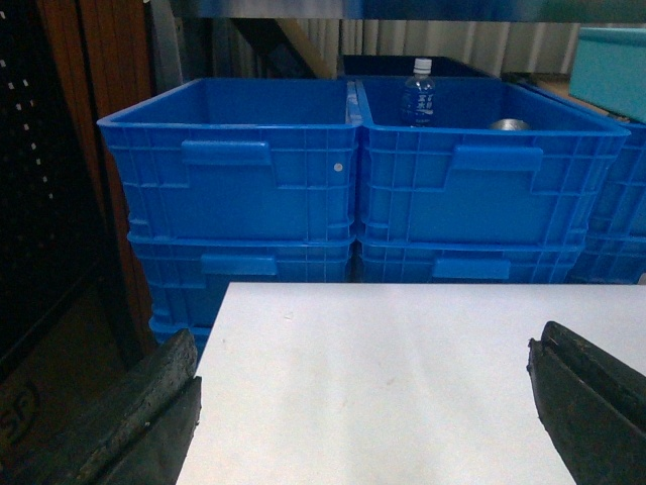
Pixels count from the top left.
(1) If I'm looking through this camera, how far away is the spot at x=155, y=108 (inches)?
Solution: 23.1 in
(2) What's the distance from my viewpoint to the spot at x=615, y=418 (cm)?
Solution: 7.3 cm
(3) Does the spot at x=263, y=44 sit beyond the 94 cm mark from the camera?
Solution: yes
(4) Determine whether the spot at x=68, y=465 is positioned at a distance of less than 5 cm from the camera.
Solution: no
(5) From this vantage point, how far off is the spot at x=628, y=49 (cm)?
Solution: 52.7 cm
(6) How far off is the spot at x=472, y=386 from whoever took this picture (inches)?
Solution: 16.2 in
